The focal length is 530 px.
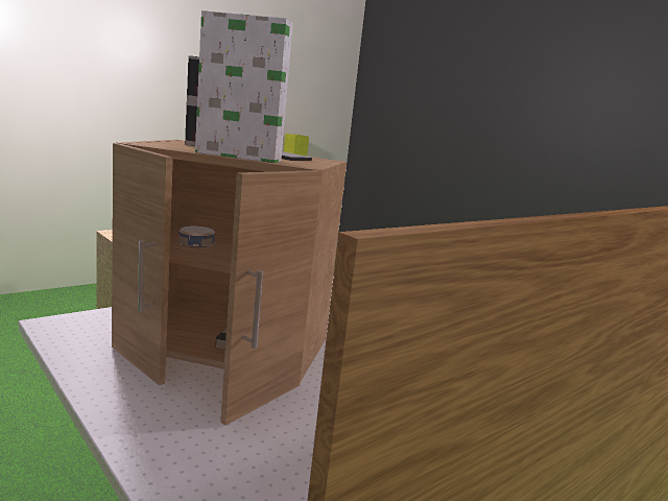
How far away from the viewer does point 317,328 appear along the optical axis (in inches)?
51.74

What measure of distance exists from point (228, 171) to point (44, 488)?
4.465 ft

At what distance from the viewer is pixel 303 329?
3.768ft

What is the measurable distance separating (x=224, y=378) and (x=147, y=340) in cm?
24.6

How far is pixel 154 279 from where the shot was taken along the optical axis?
1086 mm

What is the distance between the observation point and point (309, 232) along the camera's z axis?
3.555ft

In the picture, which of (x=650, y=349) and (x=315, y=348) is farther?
(x=315, y=348)

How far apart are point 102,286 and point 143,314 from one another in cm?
134.2

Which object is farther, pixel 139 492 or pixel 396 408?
pixel 139 492

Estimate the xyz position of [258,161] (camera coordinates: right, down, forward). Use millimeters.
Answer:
(-159, -188, 1118)

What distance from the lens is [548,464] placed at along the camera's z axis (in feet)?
2.35

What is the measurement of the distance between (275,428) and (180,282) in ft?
2.09

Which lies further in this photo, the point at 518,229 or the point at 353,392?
the point at 518,229

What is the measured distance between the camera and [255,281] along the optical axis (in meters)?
0.98

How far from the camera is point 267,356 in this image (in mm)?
1069

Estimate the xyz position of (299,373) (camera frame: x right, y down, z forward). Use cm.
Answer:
(-7.7, 27.1, 117.6)

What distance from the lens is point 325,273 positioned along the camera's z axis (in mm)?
1294
